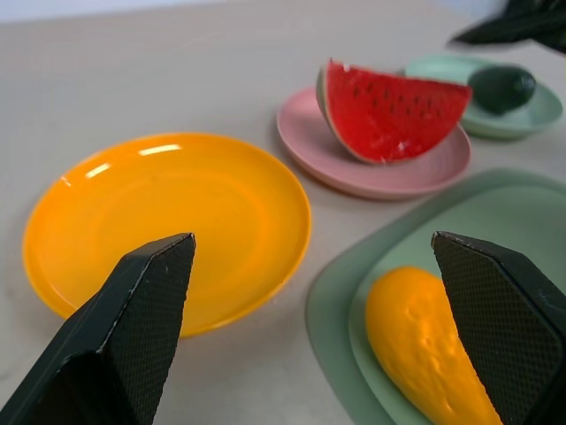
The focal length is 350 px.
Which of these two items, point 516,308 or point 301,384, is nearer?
point 516,308

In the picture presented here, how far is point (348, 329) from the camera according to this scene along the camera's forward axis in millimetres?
202

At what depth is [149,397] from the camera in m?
0.069

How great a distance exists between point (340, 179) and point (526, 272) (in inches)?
8.30

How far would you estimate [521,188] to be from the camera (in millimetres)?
307

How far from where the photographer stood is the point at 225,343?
0.628 ft

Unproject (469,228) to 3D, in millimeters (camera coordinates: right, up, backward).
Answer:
(143, -11, -266)

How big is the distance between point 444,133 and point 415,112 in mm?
36

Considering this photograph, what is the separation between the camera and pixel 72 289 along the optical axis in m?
0.204

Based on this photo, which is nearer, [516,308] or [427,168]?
[516,308]

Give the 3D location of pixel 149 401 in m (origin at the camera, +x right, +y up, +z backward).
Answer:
(-0.027, -0.038, -0.069)

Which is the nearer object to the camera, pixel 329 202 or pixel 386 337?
pixel 386 337

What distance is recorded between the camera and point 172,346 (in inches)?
3.24

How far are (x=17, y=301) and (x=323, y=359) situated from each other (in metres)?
0.177

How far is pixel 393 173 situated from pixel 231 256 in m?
0.164

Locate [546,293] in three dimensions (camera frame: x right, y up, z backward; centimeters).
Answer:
(5.0, -1.5, -6.5)

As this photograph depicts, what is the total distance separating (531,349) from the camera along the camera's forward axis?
6.3 centimetres

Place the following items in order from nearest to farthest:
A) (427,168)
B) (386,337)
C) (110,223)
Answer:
(386,337), (110,223), (427,168)

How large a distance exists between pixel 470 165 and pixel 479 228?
0.088m

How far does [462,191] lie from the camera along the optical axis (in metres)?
0.298

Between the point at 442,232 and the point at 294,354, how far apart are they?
0.122 m

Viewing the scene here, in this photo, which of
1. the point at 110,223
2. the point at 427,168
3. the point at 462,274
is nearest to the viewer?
the point at 462,274

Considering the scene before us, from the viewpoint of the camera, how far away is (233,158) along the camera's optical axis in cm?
29.9
